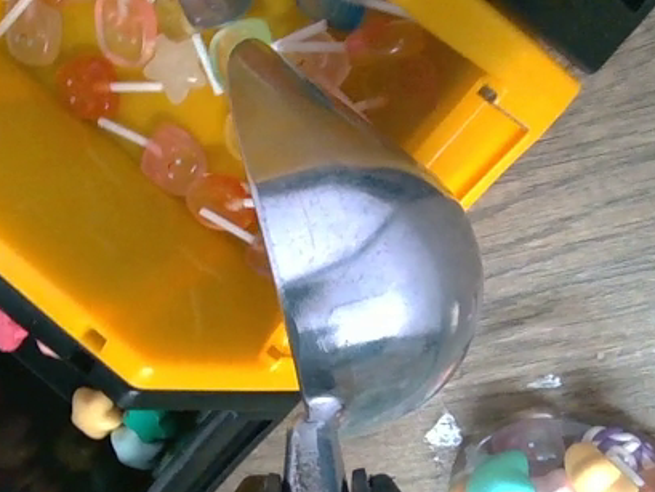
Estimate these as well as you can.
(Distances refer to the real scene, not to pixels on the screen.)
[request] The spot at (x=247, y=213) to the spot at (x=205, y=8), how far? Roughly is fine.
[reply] Approximately 0.07 m.
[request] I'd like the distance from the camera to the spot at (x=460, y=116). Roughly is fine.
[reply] I'd estimate 0.15 m.
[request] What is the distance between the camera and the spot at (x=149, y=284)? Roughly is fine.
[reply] The depth is 0.19 m.
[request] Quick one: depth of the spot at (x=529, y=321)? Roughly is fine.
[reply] Somewhere near 0.21 m.
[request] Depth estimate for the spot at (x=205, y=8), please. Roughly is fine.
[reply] Approximately 0.19 m.
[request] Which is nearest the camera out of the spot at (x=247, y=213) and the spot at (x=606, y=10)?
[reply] Going with the spot at (x=606, y=10).
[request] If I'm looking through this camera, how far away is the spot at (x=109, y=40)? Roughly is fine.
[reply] It's roughly 0.21 m from the lens.
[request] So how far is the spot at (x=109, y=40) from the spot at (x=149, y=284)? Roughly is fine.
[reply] I get 0.08 m.
